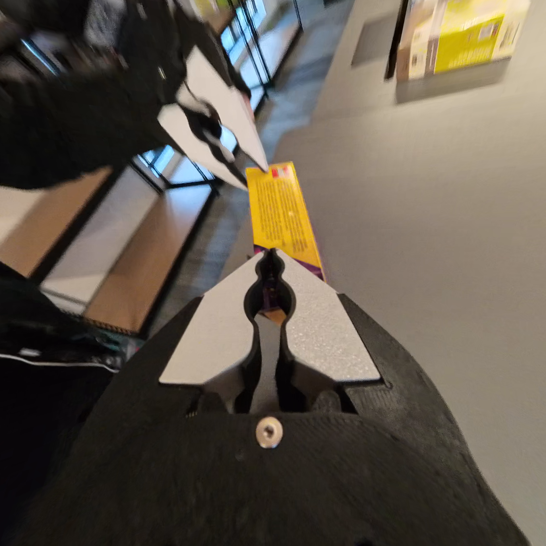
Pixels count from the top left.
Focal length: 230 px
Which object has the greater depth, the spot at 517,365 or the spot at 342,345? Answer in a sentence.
The spot at 517,365 lies farther out.
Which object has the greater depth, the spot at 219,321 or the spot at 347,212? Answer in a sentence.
The spot at 347,212 lies farther out.
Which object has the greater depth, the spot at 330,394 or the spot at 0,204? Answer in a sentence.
The spot at 0,204 lies farther out.
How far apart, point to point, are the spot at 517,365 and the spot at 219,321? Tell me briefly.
Close to 27.2 cm.
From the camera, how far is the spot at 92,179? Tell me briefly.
118.4 cm from the camera.
